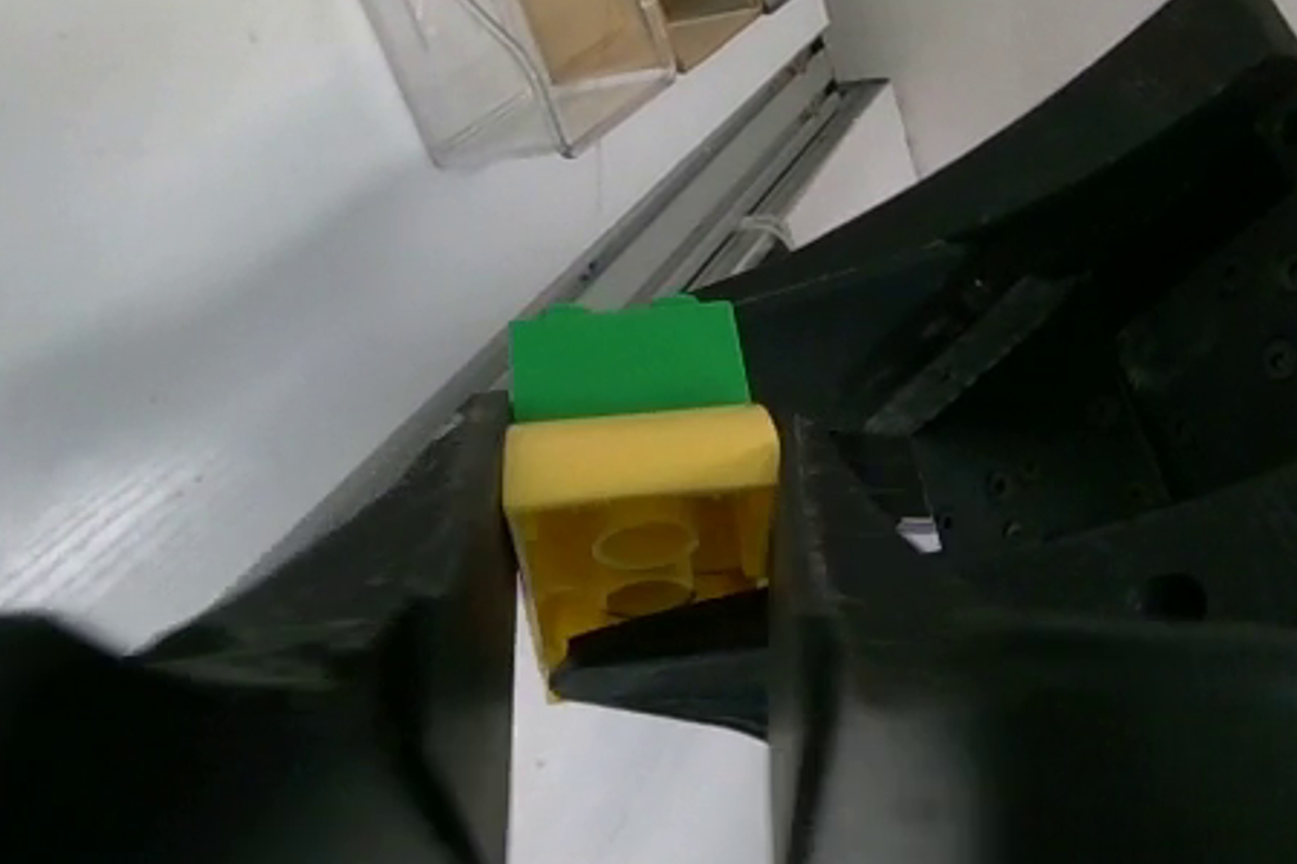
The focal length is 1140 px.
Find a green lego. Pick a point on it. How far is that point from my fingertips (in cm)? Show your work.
Where the fingertips would meet: at (652, 435), depth: about 14.9 cm
Green lego: at (657, 356), depth: about 15.3 cm
Forward = object depth - fingertip depth = 15.3 - 14.9 = 0.4 cm
Right of the fingertips: about 0.0 cm
Down from the fingertips: about -1.0 cm
Distance = sqrt(forward^2 + right^2 + down^2) = sqrt(0.4^2 + 0.0^2 + (-1.0)^2) = 1.1 cm
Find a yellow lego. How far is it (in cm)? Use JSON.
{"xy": [636, 512], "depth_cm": 13.1}
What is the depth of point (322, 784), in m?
0.066
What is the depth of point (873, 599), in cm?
8.4
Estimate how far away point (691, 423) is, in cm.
13.3
